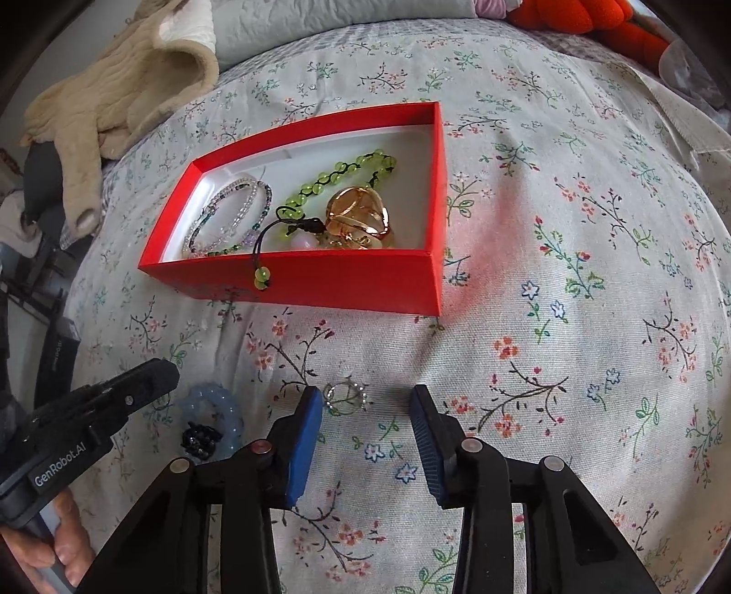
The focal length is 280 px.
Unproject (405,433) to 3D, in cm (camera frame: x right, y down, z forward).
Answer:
(1.7, 4.9, 11.7)

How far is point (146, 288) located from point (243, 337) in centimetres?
14.2

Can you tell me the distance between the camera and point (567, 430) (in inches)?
3.83

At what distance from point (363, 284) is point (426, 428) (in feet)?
0.19

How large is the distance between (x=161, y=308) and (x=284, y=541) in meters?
0.20

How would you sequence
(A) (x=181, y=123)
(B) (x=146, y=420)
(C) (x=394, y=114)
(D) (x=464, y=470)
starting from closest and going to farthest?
(D) (x=464, y=470), (C) (x=394, y=114), (B) (x=146, y=420), (A) (x=181, y=123)

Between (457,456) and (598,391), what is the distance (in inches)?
3.43

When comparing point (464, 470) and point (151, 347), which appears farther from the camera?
point (151, 347)

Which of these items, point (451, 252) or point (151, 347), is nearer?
point (451, 252)

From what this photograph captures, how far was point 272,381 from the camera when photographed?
13.9 centimetres

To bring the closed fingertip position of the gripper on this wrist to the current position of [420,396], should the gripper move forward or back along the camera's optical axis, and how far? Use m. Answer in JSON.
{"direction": "back", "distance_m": 0.023}

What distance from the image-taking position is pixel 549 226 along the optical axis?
0.13 m

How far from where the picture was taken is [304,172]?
5.42 inches

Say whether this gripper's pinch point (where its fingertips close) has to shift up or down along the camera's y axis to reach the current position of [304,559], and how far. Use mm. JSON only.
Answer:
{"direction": "down", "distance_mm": 83}

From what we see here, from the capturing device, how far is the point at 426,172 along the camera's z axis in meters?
0.11

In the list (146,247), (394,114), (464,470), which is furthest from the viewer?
(146,247)

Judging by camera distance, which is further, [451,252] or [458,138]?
[458,138]

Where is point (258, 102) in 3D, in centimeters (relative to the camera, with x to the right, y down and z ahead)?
(-14.2, -28.9, 26.6)

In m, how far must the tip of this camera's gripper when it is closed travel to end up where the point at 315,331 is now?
0.04

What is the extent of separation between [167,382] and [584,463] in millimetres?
222

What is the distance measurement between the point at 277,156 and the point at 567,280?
18.0 cm

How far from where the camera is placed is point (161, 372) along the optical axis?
0.423 ft

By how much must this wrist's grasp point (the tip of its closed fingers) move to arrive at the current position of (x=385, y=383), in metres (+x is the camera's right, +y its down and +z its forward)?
(0.008, -0.009, -0.003)

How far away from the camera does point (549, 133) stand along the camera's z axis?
0.15 m

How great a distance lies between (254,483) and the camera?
0.06m

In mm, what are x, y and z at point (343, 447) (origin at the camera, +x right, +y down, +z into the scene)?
(-11, 58, 121)

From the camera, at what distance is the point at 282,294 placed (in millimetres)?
141
